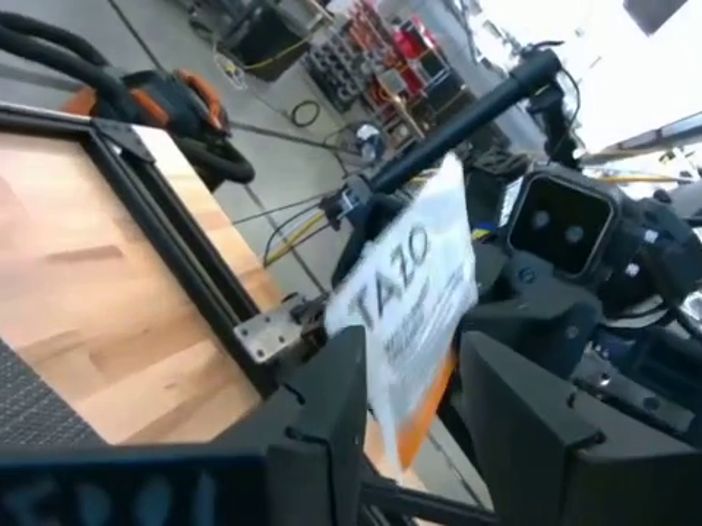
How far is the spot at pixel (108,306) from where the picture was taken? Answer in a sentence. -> The camera sees the spot at pixel (108,306) at a depth of 451 mm.
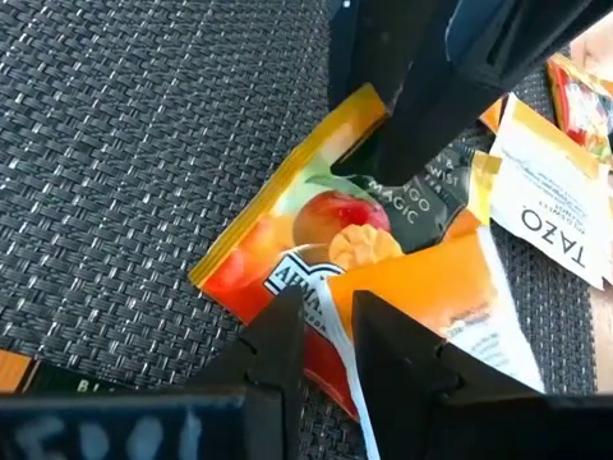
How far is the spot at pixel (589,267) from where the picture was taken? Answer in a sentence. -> The camera sees the spot at pixel (589,267) at a depth of 179 mm.
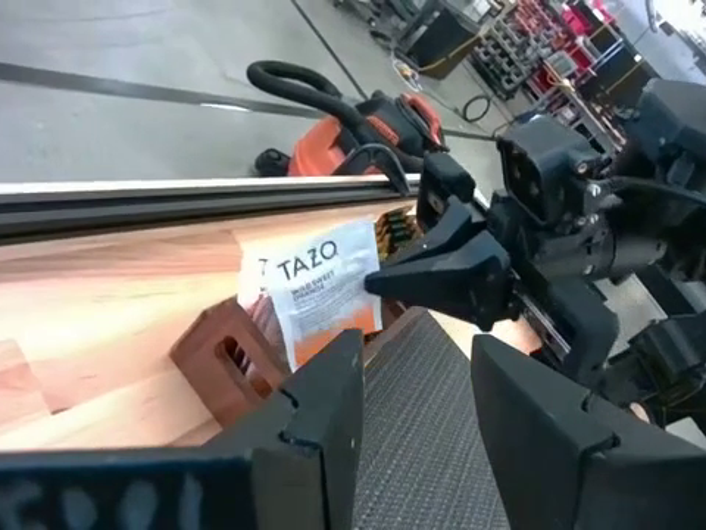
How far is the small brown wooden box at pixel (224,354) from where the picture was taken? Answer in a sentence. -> The camera sees the small brown wooden box at pixel (224,354) at a depth of 271 mm.
